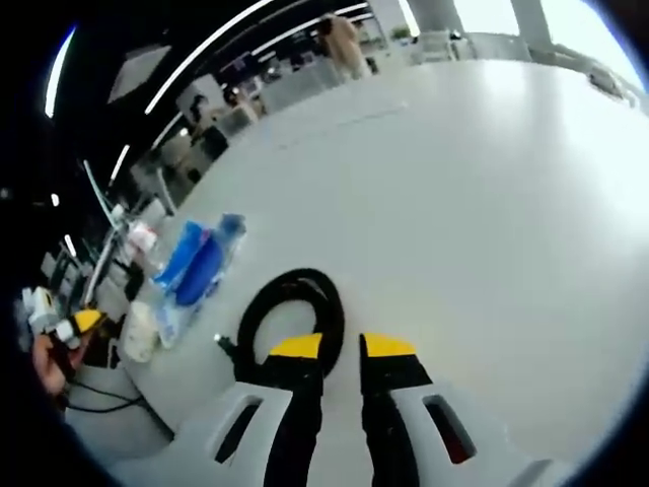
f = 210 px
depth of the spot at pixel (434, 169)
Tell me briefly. Looks like 212 millimetres.
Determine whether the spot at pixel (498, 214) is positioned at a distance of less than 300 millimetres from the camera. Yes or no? Yes.
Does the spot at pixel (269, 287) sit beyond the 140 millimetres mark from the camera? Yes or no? Yes.
